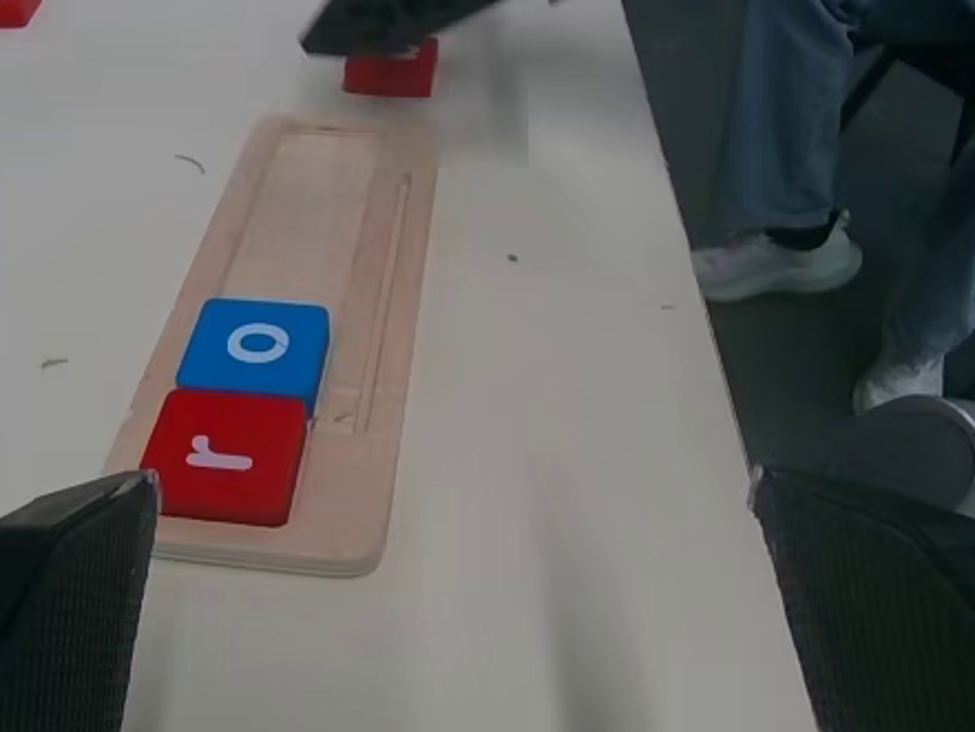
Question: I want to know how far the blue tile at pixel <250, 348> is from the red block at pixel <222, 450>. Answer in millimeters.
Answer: 32 mm

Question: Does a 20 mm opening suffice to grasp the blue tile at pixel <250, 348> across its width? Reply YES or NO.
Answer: NO

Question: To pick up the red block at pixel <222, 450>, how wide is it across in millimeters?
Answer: 34 mm

